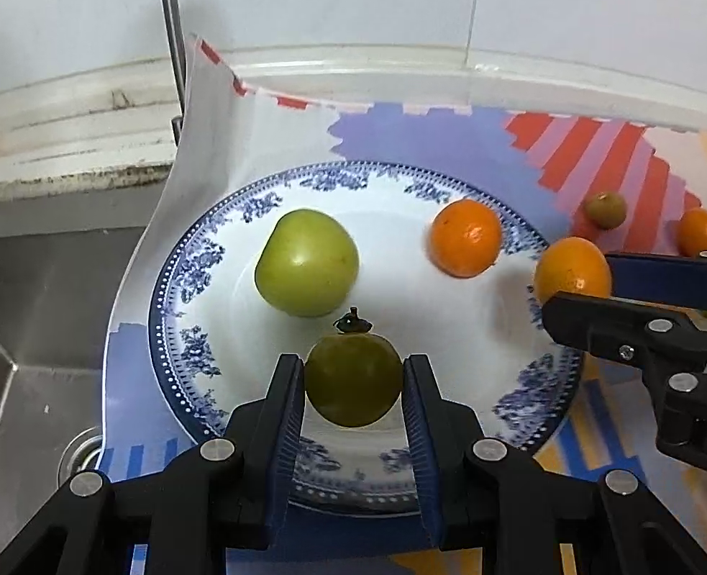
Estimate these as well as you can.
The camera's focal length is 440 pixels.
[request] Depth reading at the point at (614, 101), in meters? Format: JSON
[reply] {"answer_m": 0.363}
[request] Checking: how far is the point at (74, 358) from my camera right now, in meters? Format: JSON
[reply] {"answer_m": 0.402}
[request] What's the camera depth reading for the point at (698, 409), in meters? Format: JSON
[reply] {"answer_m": 0.068}
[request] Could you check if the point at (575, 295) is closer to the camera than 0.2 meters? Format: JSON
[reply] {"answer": true}
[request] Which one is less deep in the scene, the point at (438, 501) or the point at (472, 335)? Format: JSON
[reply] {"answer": "point at (438, 501)"}
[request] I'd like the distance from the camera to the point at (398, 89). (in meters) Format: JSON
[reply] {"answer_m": 0.350}
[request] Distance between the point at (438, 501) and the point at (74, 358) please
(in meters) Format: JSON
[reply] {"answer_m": 0.457}
